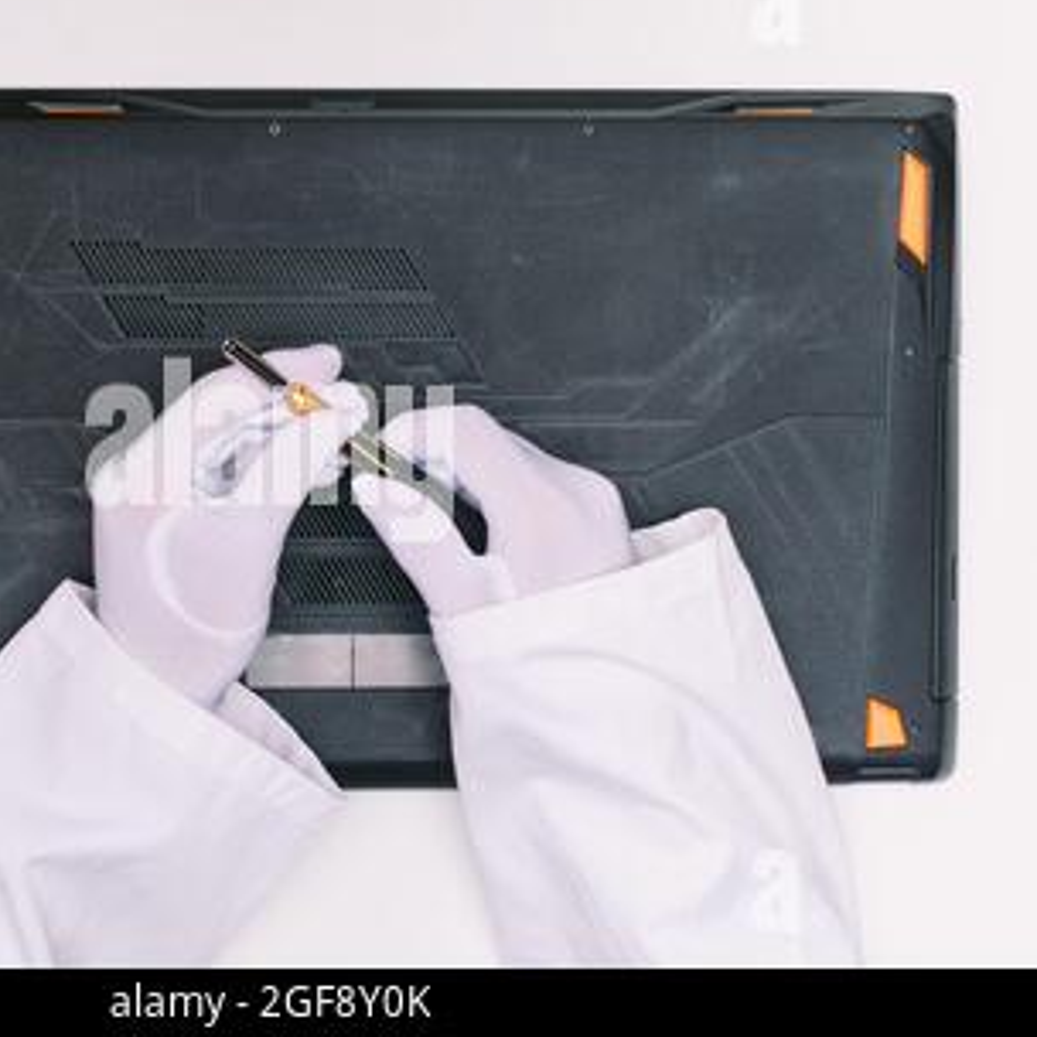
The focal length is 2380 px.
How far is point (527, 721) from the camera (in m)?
0.818
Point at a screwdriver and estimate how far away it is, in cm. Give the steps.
Pixel: (363, 445)
Edges: (223, 342), (486, 530)
Size in the image = sqrt((486 - 223)^2 + (530 - 342)^2) = 323 px
Real size ≈ 11.4 cm
Depth = focal length * real size / size in the image = 2380 * 11.4 / 323 = 84.0 cm
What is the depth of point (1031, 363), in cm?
90.7
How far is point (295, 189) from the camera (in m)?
0.885
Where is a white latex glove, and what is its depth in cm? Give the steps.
Pixel: (213, 516)
Edges: (138, 660), (301, 349)
Size in the image = sqrt((301 - 138)^2 + (660 - 349)^2) = 351 px
Real size ≈ 12.3 cm
Depth = focal length * real size / size in the image = 2380 * 12.3 / 351 = 83.4 cm
